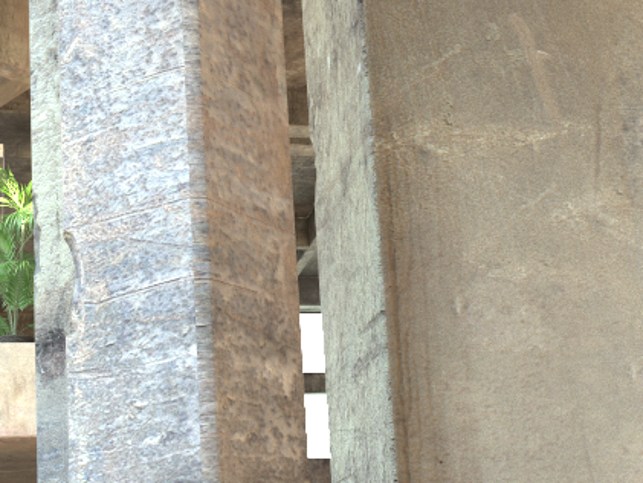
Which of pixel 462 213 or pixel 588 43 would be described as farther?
pixel 588 43

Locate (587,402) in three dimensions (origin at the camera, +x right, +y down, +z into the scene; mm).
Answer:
(663, 401, 3293)

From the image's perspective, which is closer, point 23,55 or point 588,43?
point 588,43

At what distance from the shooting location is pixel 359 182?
11.4ft

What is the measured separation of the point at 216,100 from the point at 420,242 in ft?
3.11

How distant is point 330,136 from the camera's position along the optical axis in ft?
12.4

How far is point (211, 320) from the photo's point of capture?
92.8 inches

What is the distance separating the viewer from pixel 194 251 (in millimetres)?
2388

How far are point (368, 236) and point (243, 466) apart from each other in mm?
1140

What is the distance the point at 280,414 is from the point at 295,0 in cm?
1463

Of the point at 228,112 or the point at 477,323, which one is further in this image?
the point at 477,323

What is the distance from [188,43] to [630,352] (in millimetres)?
1474

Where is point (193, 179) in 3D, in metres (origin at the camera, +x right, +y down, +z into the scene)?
(-0.22, -0.11, 2.43)

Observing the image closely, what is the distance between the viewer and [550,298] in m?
3.36

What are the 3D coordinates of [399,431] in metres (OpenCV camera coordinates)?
(0.18, 0.45, 3.16)

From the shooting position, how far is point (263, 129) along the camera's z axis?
8.67ft

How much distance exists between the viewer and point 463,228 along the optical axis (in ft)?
11.0

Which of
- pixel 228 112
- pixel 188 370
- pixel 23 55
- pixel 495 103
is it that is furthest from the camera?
pixel 23 55

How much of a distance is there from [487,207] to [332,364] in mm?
669

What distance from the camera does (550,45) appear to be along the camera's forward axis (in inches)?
141

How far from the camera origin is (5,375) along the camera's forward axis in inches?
402

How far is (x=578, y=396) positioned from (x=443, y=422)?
364mm

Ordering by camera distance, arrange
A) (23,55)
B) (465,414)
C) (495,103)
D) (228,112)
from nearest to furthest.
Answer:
(228,112) < (465,414) < (495,103) < (23,55)
